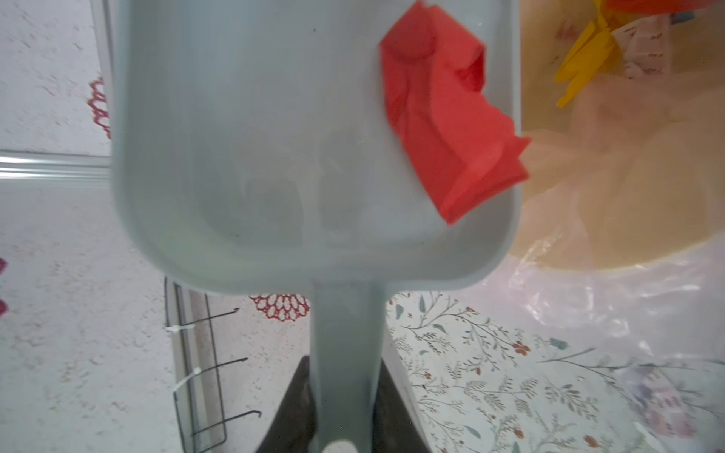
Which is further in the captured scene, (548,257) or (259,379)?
(259,379)

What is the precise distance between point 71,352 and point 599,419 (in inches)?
25.98

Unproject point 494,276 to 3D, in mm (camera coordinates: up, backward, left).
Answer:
(-23, -121, -74)

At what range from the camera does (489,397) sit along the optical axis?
0.39 meters

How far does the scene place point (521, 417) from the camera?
35.4cm

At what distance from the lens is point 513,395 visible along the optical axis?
14.18 inches

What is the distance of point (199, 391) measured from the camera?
365 mm

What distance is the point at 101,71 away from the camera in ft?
1.09

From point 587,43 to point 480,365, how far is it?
39.2 cm

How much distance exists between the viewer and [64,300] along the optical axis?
35.9 centimetres

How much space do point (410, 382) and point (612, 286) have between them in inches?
19.61

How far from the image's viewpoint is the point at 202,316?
0.41 m

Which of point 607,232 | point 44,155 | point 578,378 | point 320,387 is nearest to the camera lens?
point 320,387

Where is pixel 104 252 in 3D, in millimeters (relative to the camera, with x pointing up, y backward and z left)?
(-40, -410, 380)

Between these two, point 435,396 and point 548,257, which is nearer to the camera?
point 548,257

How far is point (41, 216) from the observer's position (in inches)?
15.38

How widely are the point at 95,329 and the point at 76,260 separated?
10.7 cm
